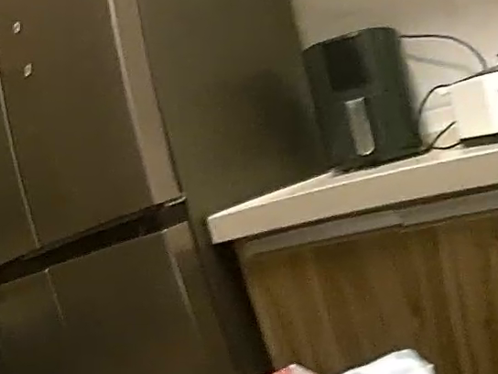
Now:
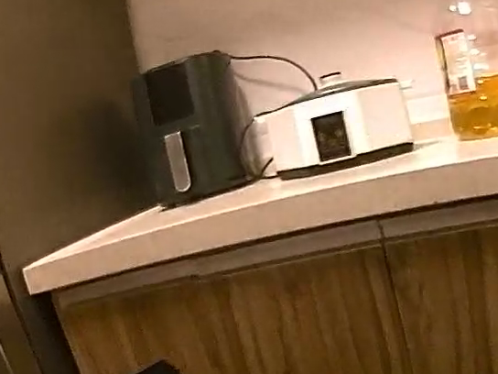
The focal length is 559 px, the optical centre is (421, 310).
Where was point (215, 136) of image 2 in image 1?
[392, 105]
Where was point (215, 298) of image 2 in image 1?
[421, 246]
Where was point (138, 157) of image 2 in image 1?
[305, 125]
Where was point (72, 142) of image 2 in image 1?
[247, 105]
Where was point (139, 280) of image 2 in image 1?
[340, 229]
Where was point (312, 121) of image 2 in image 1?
out of view
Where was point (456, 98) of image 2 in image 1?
out of view
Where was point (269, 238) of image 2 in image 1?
[481, 190]
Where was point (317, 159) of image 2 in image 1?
out of view
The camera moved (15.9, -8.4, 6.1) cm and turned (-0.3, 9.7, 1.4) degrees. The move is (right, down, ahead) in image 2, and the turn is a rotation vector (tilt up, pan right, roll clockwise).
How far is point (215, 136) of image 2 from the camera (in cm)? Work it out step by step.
In image 1: (392, 105)
Lens distortion: too large to triangulate
Estimated depth ≈ 103.9 cm
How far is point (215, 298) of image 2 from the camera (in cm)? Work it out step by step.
In image 1: (421, 246)
Lens distortion: too large to triangulate
Estimated depth ≈ 79.5 cm
